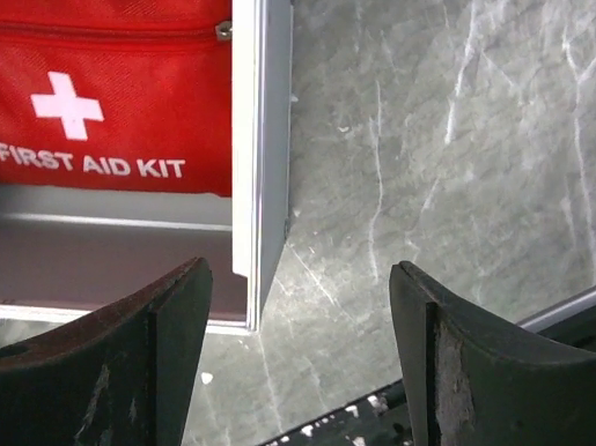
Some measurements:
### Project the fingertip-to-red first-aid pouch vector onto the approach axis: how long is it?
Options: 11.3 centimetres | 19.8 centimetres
11.3 centimetres

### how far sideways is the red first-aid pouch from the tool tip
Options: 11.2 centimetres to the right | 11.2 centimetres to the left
11.2 centimetres to the left

